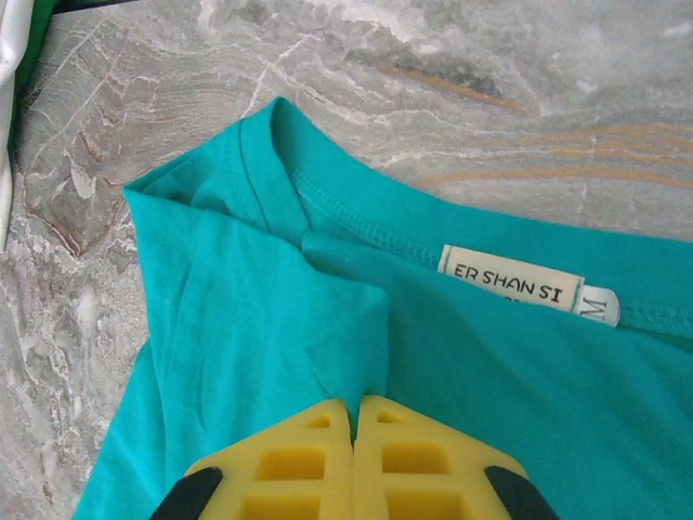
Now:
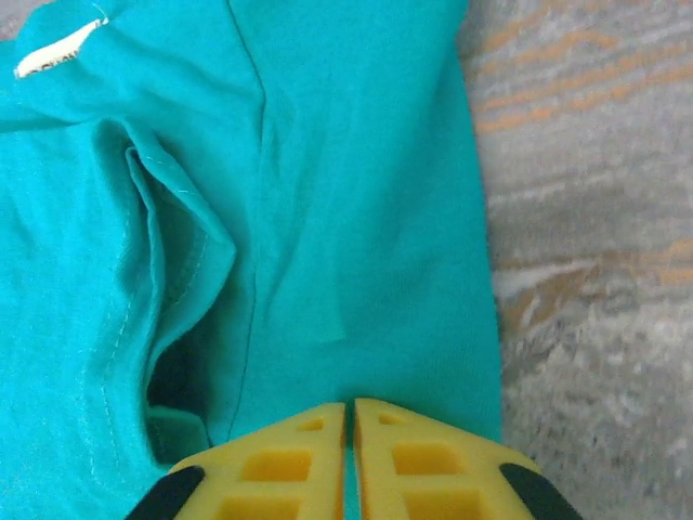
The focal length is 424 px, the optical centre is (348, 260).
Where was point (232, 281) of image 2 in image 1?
out of view
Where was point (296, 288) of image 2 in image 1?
out of view
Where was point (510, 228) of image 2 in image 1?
out of view
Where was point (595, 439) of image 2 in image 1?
out of view
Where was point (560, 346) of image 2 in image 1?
out of view
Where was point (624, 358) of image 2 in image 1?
out of view
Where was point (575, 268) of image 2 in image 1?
out of view
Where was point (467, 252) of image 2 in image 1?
out of view
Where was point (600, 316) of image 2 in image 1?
out of view
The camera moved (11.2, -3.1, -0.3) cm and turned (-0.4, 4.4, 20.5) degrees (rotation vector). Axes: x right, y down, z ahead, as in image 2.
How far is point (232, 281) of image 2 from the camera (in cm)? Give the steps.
Match in image 1: out of view, so can't triangulate
Depth ≈ 11.1 cm
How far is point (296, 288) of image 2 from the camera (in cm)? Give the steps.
Match in image 1: out of view, so can't triangulate
Depth ≈ 10.1 cm
